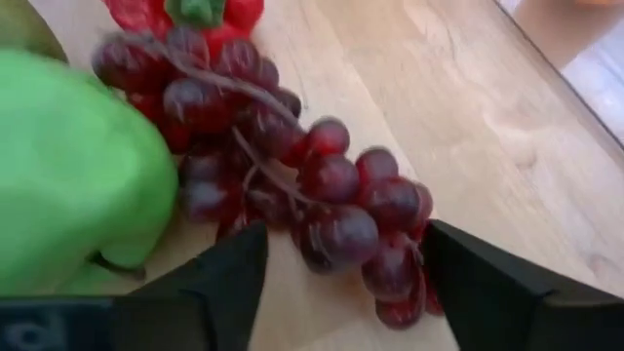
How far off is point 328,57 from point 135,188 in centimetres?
12.8

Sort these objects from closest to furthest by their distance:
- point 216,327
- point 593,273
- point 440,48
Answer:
point 216,327 < point 593,273 < point 440,48

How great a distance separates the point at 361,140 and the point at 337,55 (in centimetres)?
5.7

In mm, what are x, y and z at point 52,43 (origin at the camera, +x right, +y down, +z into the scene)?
(-114, -58, 135)

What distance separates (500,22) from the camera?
0.189 m

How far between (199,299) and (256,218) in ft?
0.184

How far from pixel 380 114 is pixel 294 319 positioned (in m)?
0.103

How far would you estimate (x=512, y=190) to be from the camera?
0.465 ft

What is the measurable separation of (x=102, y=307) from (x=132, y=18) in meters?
0.126

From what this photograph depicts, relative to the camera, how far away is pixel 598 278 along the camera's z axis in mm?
126

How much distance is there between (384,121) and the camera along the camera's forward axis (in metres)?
0.157

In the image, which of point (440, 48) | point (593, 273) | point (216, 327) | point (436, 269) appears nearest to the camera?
point (216, 327)

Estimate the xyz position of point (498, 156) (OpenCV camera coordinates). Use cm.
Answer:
(8.8, -1.0, 14.9)

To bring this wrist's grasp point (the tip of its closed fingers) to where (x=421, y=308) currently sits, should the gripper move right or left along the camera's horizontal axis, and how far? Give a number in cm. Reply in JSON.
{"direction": "right", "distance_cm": 2.3}

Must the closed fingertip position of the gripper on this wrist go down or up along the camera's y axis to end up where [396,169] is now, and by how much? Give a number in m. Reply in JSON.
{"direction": "up", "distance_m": 0.021}

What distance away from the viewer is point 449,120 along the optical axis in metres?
0.158

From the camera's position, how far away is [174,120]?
0.329 ft

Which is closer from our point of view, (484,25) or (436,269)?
(436,269)

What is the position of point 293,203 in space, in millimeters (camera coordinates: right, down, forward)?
(-7, 8, 104)

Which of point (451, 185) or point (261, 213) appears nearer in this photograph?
point (261, 213)

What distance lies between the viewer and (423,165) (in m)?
0.147

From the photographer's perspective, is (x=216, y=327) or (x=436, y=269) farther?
(x=436, y=269)

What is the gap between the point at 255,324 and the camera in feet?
0.384

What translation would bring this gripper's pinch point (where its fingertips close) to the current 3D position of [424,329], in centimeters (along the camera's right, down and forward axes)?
(3.1, 3.8, 0.8)

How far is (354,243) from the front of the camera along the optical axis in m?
0.085

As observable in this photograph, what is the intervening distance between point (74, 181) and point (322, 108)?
0.111 meters

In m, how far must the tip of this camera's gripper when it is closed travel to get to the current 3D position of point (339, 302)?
0.032
